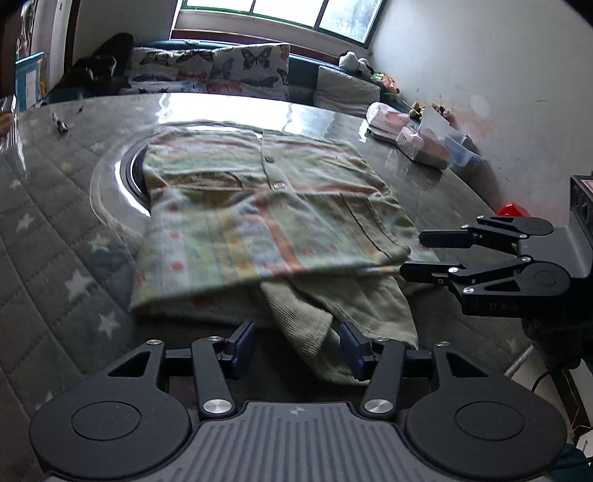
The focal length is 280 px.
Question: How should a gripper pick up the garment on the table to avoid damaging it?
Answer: Gently, without tugging the fabric

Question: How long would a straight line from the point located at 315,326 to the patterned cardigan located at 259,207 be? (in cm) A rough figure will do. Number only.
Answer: 13

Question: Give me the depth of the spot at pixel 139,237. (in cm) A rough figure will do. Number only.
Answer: 20

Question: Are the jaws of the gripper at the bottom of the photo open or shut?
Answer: The jaws at the bottom are open, with a gap between them.

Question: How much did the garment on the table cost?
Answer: The photo can't tell us what the garment cost.

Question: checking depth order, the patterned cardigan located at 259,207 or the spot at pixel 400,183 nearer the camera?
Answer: patterned cardigan located at 259,207

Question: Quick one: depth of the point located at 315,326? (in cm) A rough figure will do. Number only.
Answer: 16

